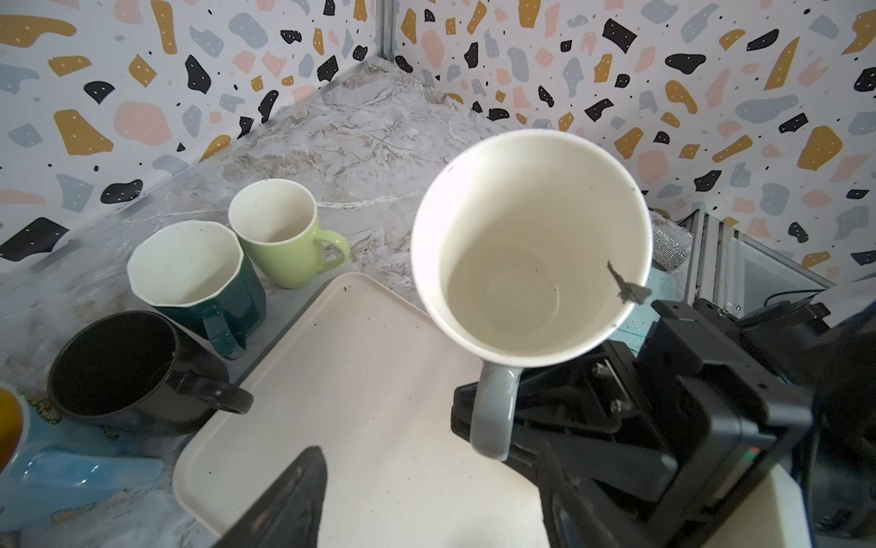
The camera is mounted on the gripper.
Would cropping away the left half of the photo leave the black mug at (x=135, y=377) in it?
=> no
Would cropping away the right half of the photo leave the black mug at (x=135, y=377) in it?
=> yes
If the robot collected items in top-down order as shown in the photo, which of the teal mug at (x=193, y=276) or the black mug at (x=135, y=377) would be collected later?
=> the black mug
